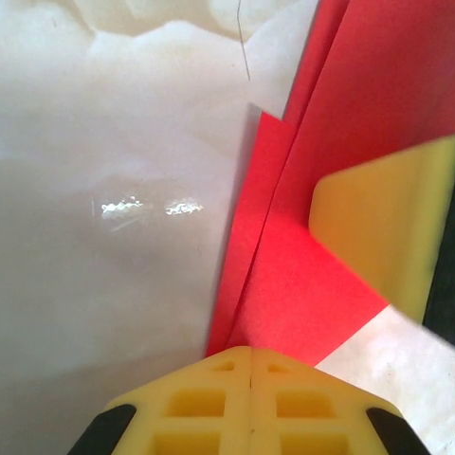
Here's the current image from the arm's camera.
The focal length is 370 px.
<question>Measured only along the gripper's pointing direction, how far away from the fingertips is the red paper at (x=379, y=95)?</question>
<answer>50 mm</answer>
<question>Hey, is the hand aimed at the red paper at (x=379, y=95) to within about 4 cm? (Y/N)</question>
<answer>N</answer>
